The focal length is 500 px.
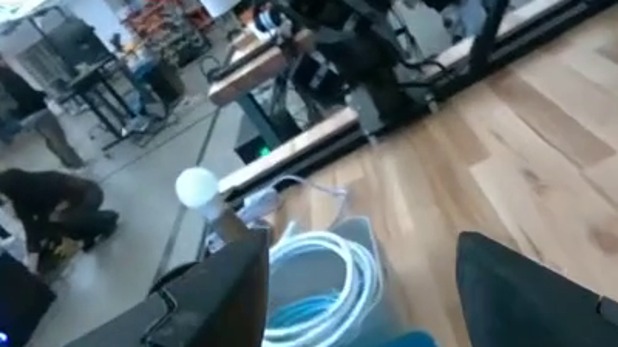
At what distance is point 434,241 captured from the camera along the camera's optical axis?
22.36 inches

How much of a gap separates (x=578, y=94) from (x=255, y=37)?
6.107 ft

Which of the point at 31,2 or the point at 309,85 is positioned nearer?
the point at 309,85

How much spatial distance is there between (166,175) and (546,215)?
4.702m

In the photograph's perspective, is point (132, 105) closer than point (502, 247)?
No

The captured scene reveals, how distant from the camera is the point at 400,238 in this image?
60.8 cm

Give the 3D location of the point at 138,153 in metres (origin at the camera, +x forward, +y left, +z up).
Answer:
(5.977, 2.018, 0.237)

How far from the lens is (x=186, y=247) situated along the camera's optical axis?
3.391 m

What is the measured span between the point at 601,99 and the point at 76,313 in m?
3.675

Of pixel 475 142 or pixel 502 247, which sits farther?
pixel 475 142

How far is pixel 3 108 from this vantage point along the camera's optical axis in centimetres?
522.6

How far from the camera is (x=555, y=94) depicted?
0.660m

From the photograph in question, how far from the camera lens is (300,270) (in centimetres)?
56.6

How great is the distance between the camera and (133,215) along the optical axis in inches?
177.05

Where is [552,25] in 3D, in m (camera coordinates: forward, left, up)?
(0.776, -0.384, 0.234)

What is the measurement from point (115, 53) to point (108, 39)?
0.507 ft

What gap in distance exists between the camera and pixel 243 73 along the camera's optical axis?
2.022m
